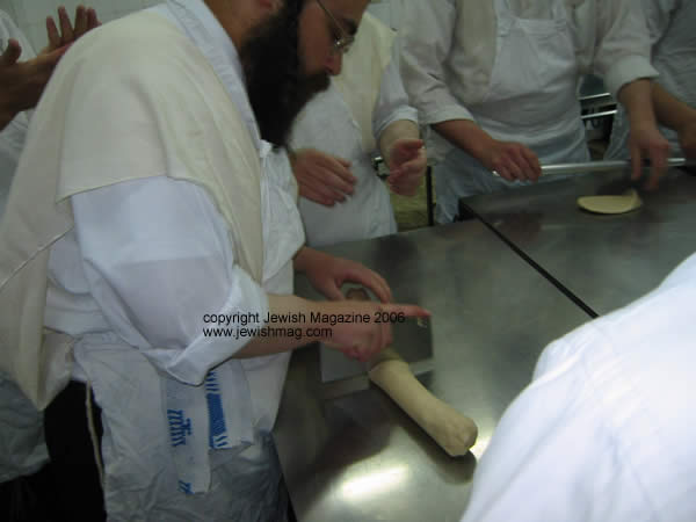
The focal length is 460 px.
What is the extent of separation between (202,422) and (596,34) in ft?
5.64

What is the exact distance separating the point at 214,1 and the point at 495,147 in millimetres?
934

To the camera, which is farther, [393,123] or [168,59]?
[393,123]

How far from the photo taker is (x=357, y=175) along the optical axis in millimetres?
1470

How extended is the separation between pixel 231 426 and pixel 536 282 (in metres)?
0.72

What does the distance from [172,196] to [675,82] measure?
6.71 feet

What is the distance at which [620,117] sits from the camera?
200 cm

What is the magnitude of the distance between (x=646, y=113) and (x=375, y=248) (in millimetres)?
976

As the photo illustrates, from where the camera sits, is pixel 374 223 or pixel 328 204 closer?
pixel 328 204

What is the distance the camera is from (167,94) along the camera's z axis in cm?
58

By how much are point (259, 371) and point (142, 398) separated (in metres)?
0.19

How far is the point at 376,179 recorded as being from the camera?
153 cm

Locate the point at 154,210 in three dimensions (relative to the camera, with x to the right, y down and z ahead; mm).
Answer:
(-229, -60, 548)

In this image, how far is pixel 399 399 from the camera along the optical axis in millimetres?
744

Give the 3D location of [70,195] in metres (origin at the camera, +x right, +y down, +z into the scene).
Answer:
(-0.32, -0.08, 0.53)

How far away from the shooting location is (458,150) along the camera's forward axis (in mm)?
1694

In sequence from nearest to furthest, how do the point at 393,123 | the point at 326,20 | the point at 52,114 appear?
the point at 52,114 < the point at 326,20 < the point at 393,123

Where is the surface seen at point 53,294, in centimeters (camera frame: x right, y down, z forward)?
(-46, 5, 72)

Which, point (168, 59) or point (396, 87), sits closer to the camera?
point (168, 59)

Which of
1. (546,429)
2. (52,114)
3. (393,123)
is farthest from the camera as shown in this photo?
(393,123)

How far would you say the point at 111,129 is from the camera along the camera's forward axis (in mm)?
552

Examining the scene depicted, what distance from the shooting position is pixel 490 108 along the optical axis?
1.59 meters

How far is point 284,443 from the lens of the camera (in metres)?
0.74
